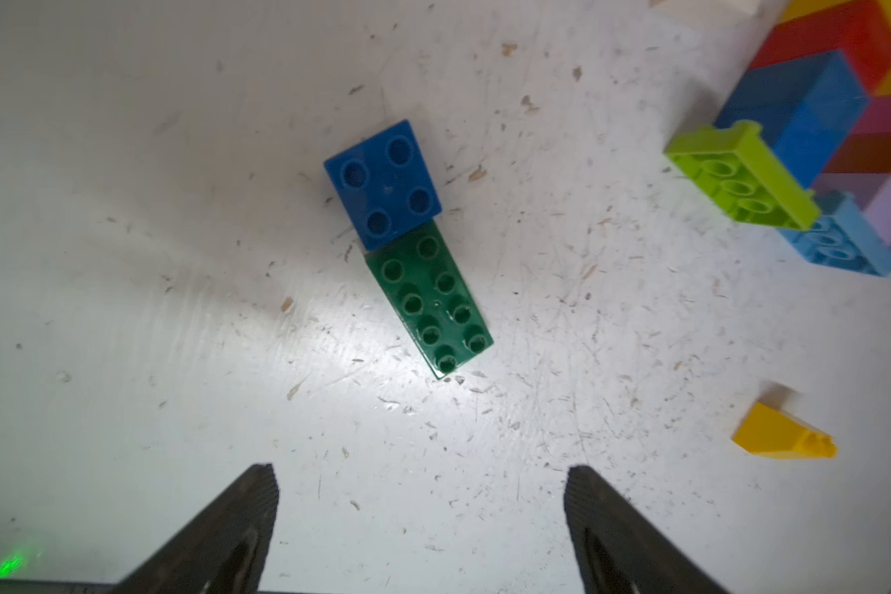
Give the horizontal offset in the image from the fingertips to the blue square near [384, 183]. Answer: Left by 13 mm
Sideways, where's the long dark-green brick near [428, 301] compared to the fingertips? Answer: Right by 3 mm
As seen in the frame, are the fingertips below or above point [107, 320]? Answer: Below
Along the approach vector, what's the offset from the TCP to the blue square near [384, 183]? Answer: 57 mm
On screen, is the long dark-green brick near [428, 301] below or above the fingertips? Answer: Above
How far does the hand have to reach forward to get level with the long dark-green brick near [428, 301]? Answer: 62 mm
